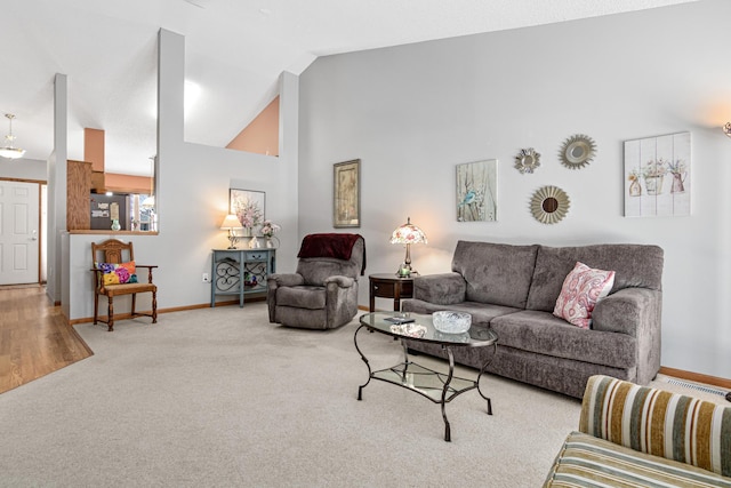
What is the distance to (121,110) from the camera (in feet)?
20.4

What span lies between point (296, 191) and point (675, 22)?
4812mm

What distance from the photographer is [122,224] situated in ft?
19.8

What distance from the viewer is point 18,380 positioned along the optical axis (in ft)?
8.95

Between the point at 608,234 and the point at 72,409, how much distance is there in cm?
390

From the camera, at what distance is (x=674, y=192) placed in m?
2.88

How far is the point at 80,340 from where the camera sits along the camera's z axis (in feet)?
12.3

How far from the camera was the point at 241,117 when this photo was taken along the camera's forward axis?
22.9 feet

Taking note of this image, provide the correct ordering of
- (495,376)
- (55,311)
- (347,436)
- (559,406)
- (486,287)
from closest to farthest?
(347,436) → (559,406) → (495,376) → (486,287) → (55,311)

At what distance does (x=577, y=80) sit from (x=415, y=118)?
5.74 ft

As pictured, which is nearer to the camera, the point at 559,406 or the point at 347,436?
the point at 347,436

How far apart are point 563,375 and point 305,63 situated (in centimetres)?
541

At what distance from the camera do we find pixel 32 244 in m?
7.77

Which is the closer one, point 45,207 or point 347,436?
point 347,436

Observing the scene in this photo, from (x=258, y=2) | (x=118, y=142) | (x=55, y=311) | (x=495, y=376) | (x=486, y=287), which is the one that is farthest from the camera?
(x=118, y=142)

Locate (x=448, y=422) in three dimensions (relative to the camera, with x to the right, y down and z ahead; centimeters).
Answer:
(42, 91, 201)

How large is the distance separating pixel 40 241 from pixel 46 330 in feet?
16.2

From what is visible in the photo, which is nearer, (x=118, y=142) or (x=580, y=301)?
(x=580, y=301)

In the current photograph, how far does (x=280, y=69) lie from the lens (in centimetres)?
599

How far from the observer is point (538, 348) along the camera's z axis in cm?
252

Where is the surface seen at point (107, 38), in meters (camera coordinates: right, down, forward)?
(-3.13, -2.50, 4.79)

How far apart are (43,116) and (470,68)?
21.7 feet

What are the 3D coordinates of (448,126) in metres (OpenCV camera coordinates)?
(0.90, -1.27, 4.27)
